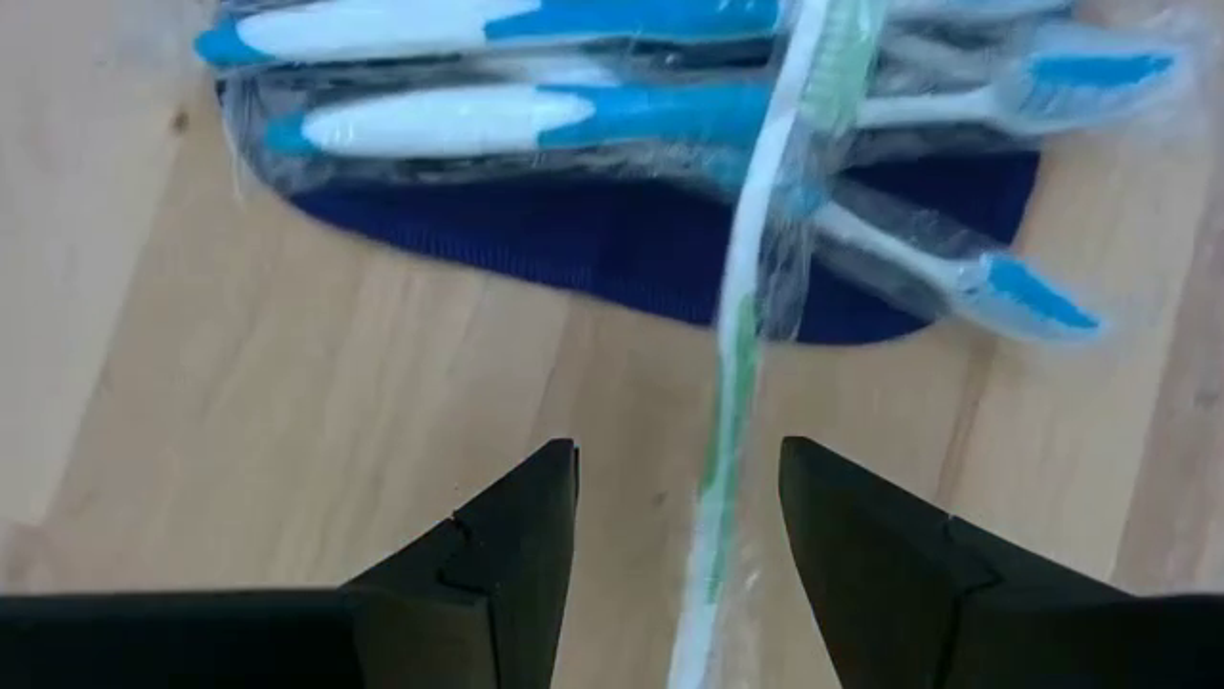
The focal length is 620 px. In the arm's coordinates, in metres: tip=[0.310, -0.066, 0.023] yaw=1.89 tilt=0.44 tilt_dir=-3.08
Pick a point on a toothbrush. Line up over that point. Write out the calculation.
Toothbrush: pixel (1091, 75)
Going straight down, the gripper lands at: (645, 445)
Offset right in the image ≈ 0.081 m
Offset up in the image ≈ 0.072 m
Image right, in the arm's axes = (cos(yaw), sin(yaw)) = (cos(1.89), sin(1.89)) = (-0.314, 0.949)
Image up, in the arm's axes = (-sin(yaw), cos(yaw)) = (-0.949, -0.314)
Move = offset right × image right + offset up × image up = 0.081 × (-0.314, 0.949) + 0.072 × (-0.949, -0.314) = (-0.094, 0.054) m
Goal = tip + move = (0.310, -0.066) + (-0.094, 0.054) = (0.216, -0.012) m
Distance to move = √((-0.094)² + 0.054²) = 0.108 m
Lined up before the move (within 0.02 m)? 0.108 ≥ 0.02, so no
